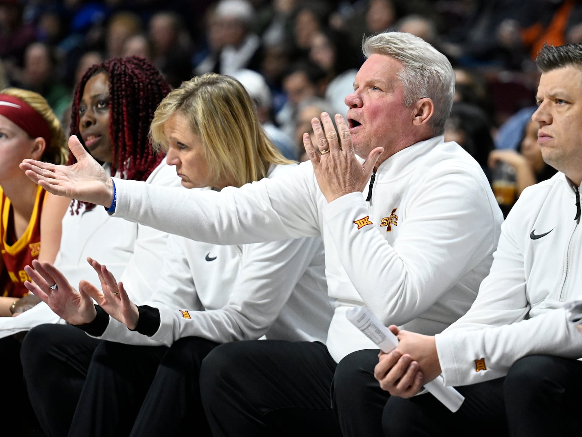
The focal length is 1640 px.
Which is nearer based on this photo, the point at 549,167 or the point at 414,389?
the point at 414,389

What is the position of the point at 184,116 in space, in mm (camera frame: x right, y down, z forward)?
(-408, -392, 6296)

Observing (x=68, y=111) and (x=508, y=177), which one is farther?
(x=68, y=111)

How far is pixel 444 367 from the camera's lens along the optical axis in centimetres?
446

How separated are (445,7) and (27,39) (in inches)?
211

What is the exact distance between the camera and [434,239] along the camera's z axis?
5.00m

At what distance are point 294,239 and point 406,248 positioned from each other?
1187 millimetres

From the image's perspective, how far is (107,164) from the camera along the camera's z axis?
747 centimetres

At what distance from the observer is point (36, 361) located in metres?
6.06

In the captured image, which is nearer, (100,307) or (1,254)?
(100,307)

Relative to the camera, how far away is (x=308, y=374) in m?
5.56

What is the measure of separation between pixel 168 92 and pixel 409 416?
11.0 feet

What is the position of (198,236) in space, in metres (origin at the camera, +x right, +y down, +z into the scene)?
(-0.32, 0.06, 5.68)

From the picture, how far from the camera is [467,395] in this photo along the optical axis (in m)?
4.71

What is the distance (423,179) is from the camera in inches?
209

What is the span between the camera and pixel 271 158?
256 inches

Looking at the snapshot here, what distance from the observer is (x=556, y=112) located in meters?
4.88

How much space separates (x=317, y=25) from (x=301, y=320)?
10.2m

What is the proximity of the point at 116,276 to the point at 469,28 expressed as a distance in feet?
32.2

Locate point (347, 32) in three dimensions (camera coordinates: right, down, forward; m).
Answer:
(0.55, -1.78, 15.75)

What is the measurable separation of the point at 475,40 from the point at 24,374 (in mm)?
10076

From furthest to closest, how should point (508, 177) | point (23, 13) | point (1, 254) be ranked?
point (23, 13) → point (508, 177) → point (1, 254)

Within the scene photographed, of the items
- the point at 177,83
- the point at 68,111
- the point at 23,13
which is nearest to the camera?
the point at 68,111
